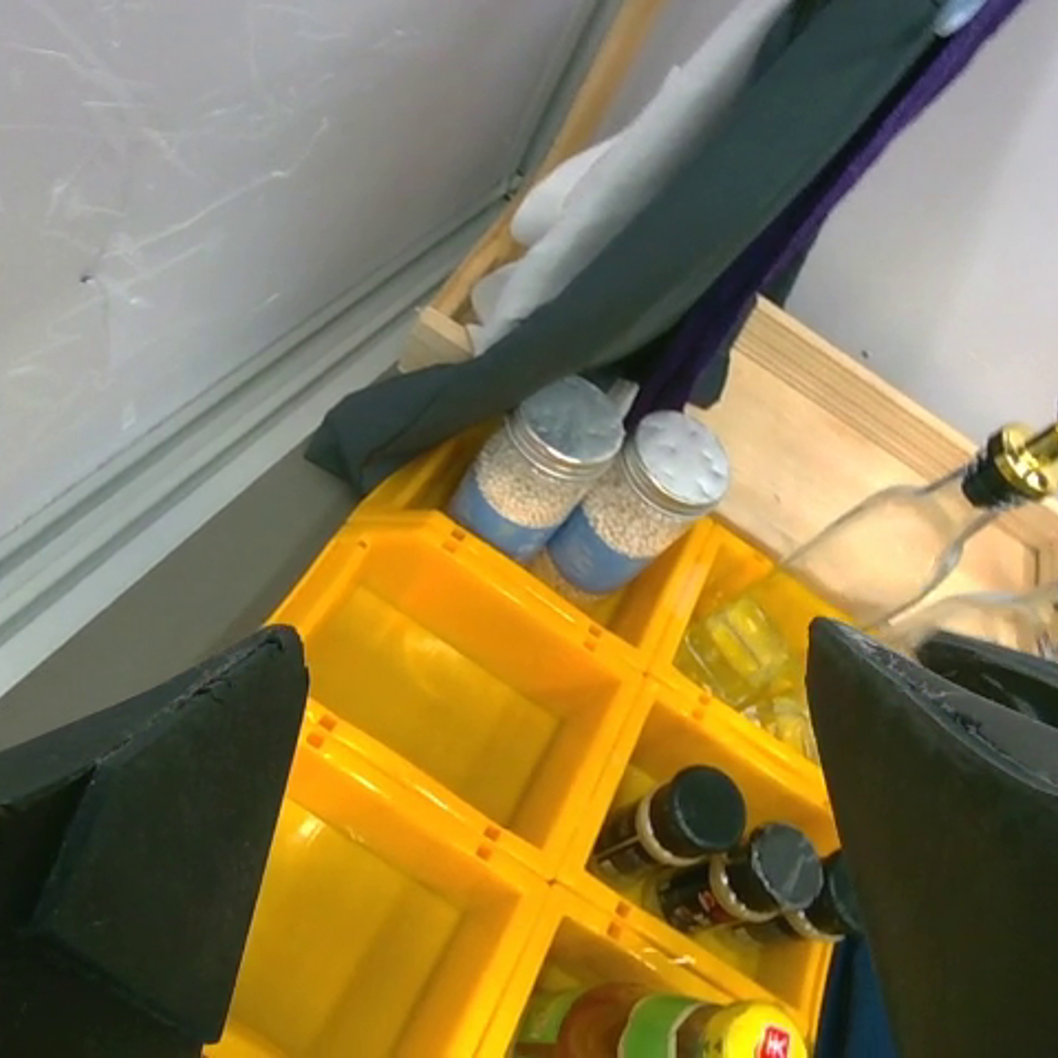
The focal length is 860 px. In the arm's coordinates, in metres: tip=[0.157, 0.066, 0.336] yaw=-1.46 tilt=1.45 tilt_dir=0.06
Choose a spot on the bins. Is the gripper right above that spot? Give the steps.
Bins: pixel (558, 862)
Going straight down, the gripper lands at: (270, 913)
Gap right in the image: about 0.113 m
Gap up in the image: about 0.019 m
Image right, in the arm's axes = (cos(yaw), sin(yaw)) = (cos(-1.46), sin(-1.46)) = (0.111, -0.994)
Image up, in the arm's axes = (-sin(yaw), cos(yaw)) = (0.994, 0.111)
Move = gap right * image right + gap up * image up = 0.113 * (0.111, -0.994) + 0.019 * (0.994, 0.111) = (0.031, -0.110) m
Goal = tip + move = (0.157, 0.066) + (0.031, -0.110) = (0.188, -0.044) m
Length of the move = sqrt(0.031^2 + (-0.110)^2) = 0.114 m
Lined up (within 0.02 m)? 0.114 >= 0.02, so no
